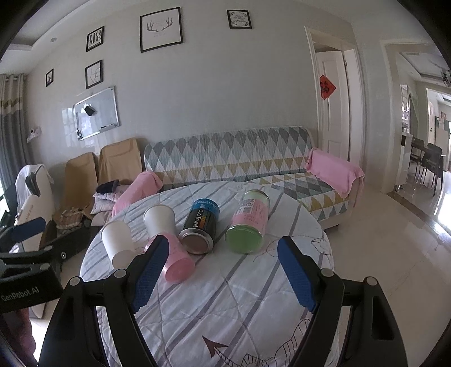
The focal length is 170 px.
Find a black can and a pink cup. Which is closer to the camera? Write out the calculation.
Black can: pixel (196, 237), depth: about 28.7 cm
Pink cup: pixel (179, 266), depth: about 23.6 cm
Comparison: 23.6 < 28.7
Closer: pink cup
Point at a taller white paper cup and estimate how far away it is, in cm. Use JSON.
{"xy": [116, 233], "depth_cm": 28.4}
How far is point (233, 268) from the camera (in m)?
0.27
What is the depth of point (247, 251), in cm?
29.1
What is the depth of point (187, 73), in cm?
129.7
